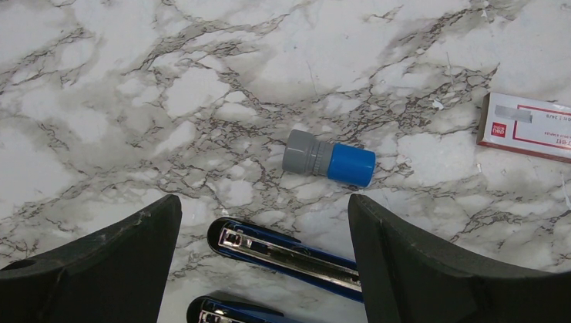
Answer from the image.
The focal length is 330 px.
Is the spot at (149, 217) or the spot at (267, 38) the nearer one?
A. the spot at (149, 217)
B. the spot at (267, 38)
A.
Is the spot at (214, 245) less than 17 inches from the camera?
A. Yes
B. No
A.
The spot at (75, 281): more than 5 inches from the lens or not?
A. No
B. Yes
A.
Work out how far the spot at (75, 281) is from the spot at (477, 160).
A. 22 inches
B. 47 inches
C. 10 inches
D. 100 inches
C.
